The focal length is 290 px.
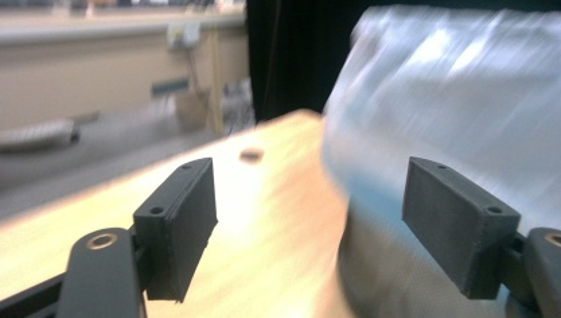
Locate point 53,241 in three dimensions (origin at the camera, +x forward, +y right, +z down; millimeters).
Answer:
(372, -293, 106)

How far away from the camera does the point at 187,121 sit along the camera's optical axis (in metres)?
2.110

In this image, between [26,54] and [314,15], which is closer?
[26,54]

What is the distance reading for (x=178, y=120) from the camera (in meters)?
2.120

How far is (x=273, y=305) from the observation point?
0.313 m

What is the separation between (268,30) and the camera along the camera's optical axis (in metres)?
1.487

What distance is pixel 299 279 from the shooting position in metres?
0.341

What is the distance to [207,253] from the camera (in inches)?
14.45

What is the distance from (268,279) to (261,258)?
0.105 feet

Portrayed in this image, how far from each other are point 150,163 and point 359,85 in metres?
1.658

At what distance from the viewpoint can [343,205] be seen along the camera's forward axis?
18.06 inches

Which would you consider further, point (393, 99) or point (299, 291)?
point (299, 291)

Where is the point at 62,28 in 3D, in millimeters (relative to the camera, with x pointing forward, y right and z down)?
(1175, -883, -527)

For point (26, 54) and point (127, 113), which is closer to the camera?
point (26, 54)

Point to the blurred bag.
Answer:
(458,86)

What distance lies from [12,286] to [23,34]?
47.61 inches

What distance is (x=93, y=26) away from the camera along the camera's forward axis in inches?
48.83

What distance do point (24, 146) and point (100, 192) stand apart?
167.2cm
